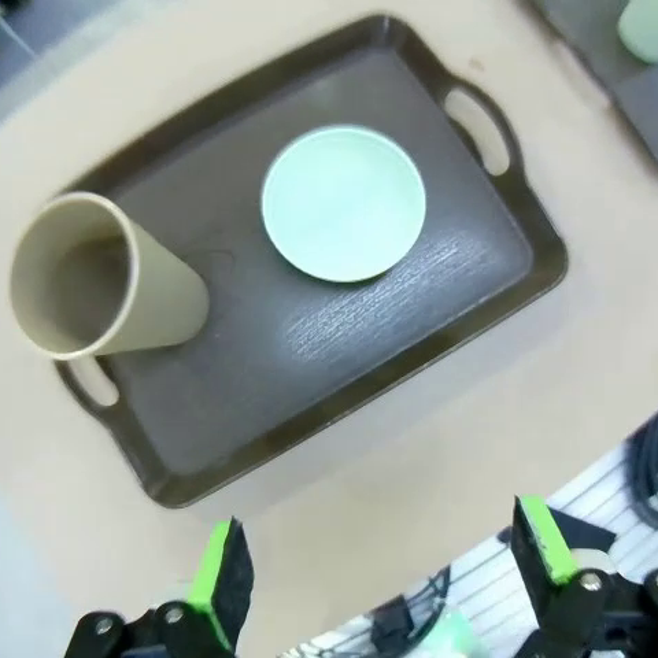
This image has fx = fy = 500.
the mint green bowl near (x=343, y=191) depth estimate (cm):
34.5
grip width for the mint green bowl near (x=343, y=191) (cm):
11.4
